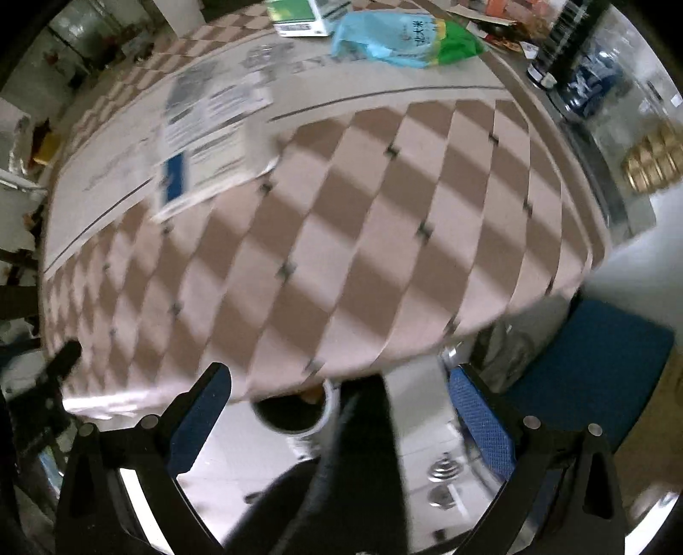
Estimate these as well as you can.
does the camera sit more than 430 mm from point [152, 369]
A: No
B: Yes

A

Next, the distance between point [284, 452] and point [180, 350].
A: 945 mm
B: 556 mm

A

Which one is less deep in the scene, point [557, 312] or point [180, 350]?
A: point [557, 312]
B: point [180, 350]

B

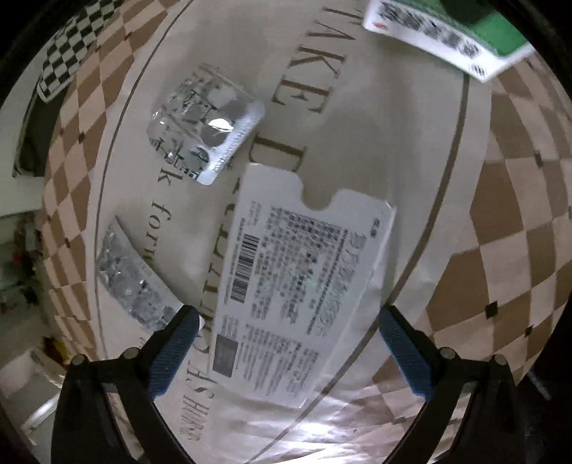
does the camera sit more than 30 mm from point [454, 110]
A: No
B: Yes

B

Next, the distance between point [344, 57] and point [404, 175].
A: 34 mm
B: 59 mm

B

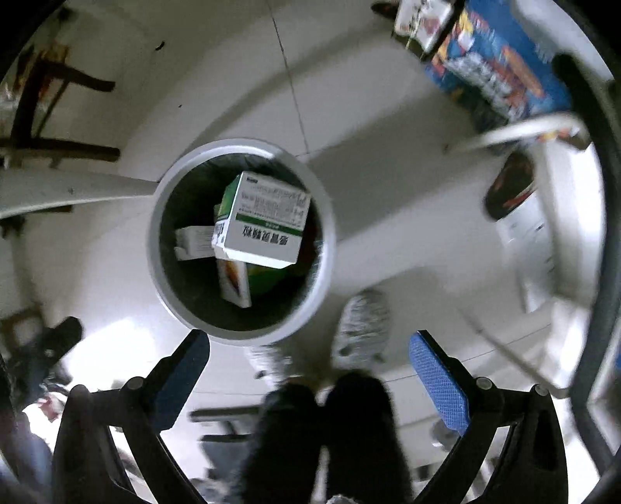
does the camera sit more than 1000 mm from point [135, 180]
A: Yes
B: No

B

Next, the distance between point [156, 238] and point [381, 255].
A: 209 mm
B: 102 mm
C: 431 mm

C

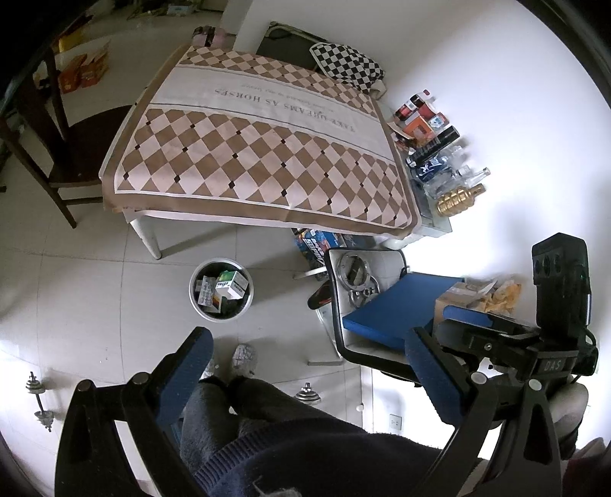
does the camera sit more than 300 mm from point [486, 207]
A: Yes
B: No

A

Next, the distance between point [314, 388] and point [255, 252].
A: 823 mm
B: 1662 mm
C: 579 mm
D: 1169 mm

A

